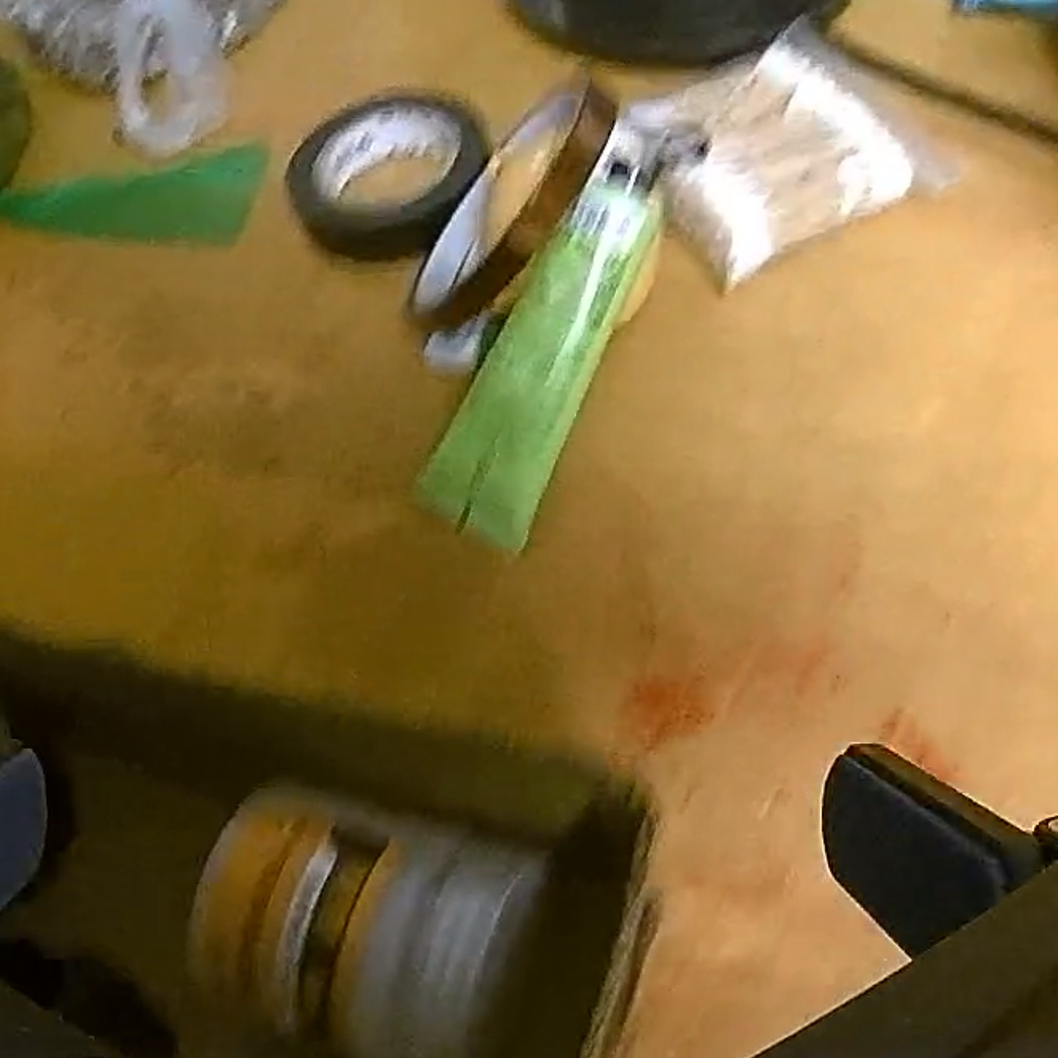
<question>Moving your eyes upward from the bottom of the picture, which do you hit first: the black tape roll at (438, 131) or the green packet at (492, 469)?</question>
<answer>the green packet</answer>
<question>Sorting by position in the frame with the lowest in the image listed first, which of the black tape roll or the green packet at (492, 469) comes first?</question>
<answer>the green packet</answer>
